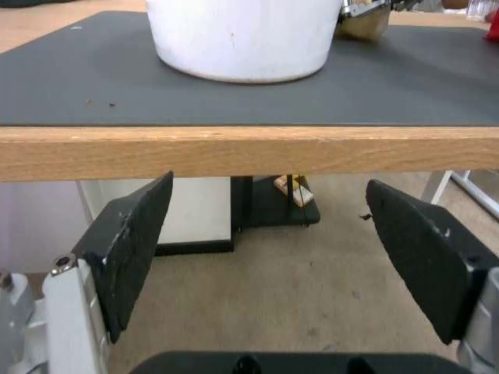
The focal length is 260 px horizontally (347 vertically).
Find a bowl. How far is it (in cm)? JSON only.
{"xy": [241, 37], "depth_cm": 20.4}
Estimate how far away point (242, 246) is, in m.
1.147
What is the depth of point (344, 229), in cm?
124.5
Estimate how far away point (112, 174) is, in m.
0.176
